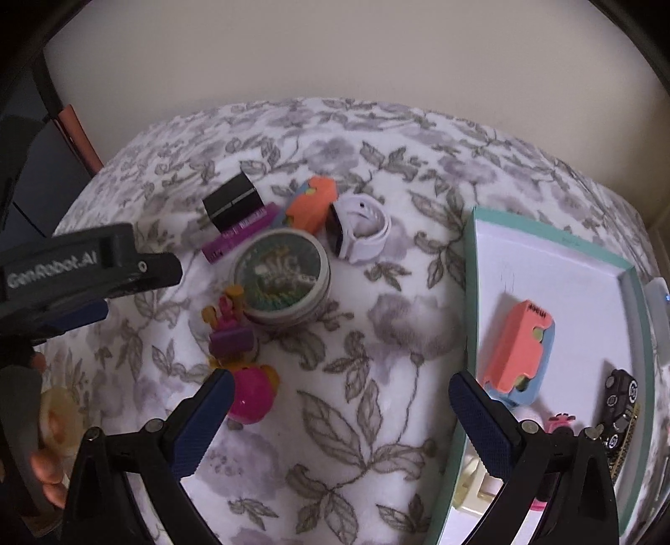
The tray located at (469,293) has a depth from the camera of 0.163 m.
The distance from the camera to the round tin located at (281,280) is 0.164 m.
A straight line from the tray located at (469,293) to the spot at (256,442) would be 0.175 m long.
Along the camera's viewing axis, the spot at (359,365) is 0.163 m out.
